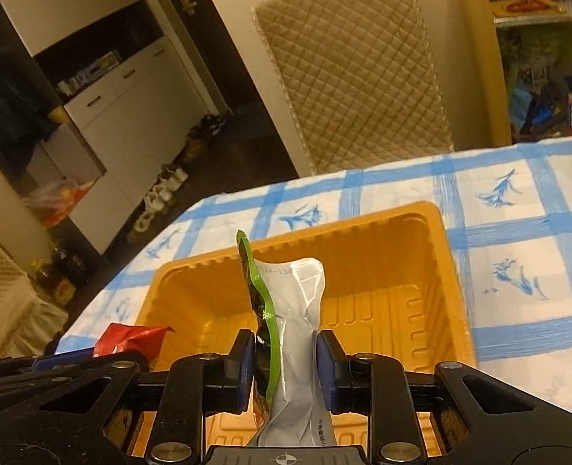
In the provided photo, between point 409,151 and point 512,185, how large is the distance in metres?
0.739

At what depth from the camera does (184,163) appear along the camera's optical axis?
2.731 metres

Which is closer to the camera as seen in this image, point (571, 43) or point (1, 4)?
point (571, 43)

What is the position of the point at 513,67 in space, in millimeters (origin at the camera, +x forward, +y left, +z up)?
(830, -592, 435)

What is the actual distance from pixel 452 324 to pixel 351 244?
4.95 inches

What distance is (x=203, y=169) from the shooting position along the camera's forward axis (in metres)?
2.668

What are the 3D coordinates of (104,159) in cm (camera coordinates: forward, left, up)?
(216.0, 109.8, 44.8)

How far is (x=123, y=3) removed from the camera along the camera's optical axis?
2.322 meters

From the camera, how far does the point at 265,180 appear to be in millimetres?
2204

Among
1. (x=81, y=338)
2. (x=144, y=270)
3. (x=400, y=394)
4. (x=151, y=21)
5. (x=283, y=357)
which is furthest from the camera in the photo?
(x=151, y=21)

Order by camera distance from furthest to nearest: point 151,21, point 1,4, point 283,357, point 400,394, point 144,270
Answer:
point 151,21
point 1,4
point 144,270
point 283,357
point 400,394

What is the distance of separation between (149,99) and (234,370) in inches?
109.48

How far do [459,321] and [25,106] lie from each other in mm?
2337

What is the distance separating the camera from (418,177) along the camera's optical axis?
1.430ft

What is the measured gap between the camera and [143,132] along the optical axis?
2.466m

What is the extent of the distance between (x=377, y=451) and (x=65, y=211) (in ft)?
7.576

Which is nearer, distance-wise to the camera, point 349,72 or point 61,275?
point 349,72

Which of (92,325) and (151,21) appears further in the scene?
(151,21)

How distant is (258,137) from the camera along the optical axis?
2693mm

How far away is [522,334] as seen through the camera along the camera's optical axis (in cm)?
25.0

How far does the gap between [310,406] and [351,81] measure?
1004 mm

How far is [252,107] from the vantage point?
3.164 metres

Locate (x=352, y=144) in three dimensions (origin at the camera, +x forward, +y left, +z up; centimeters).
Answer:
(111.0, -19.3, 25.5)
